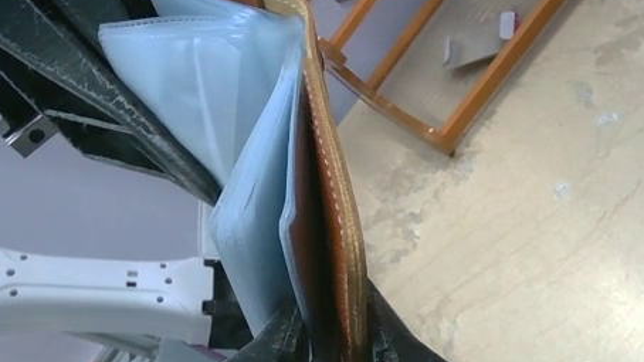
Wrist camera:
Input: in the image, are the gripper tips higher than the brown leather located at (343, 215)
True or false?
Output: false
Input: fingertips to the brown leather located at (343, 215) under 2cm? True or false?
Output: false
